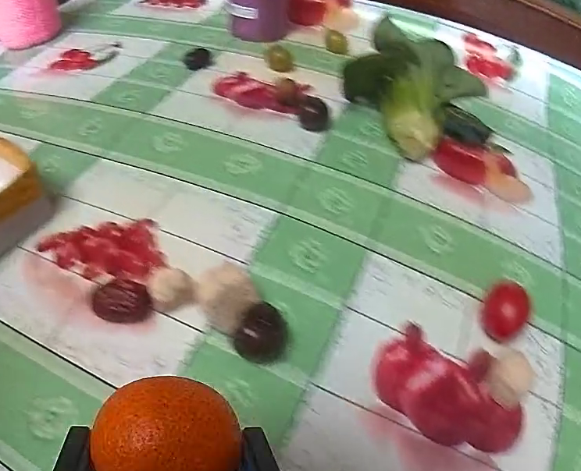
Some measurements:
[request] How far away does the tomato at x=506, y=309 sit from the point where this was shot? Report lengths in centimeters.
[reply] Around 23.5 cm.
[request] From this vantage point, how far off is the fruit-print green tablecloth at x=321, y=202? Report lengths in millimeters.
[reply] I'd estimate 304 mm.
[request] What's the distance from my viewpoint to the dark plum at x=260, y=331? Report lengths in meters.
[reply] Depth: 0.211 m.
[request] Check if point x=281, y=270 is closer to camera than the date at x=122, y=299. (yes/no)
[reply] no
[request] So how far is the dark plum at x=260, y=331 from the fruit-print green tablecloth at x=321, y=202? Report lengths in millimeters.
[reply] Estimated: 117 mm.
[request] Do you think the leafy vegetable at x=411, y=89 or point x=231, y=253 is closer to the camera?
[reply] Point x=231, y=253 is in front.
